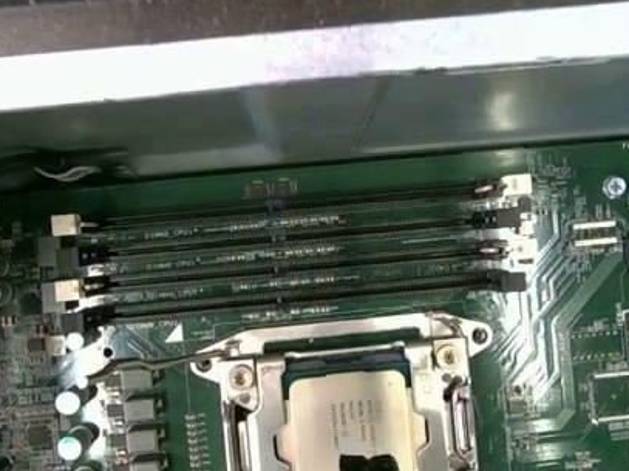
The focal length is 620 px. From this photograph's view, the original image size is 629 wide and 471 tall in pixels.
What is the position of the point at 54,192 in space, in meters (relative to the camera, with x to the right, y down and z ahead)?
(-0.088, -0.015, 0.208)

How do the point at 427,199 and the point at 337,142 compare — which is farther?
the point at 427,199

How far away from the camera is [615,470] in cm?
20.9

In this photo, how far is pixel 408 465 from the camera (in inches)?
7.87

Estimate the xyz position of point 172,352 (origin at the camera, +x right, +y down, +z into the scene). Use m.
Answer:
(-0.048, 0.040, 0.207)

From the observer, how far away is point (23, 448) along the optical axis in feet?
0.68

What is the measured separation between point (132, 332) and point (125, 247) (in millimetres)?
29

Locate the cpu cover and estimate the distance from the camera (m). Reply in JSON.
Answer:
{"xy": [246, 433], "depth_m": 0.201}

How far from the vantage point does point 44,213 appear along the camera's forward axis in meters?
0.21

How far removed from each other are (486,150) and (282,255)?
77mm

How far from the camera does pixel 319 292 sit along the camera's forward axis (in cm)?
20.7

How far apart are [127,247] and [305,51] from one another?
0.16 m

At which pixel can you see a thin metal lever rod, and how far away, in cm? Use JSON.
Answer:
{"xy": [149, 360], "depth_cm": 20.7}

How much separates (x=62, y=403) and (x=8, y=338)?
0.03 meters

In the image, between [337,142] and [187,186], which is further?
[187,186]

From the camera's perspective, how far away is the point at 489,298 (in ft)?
0.69

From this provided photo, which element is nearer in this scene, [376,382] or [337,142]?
[337,142]

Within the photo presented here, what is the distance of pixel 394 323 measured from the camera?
0.21 metres

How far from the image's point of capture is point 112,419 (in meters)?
0.21
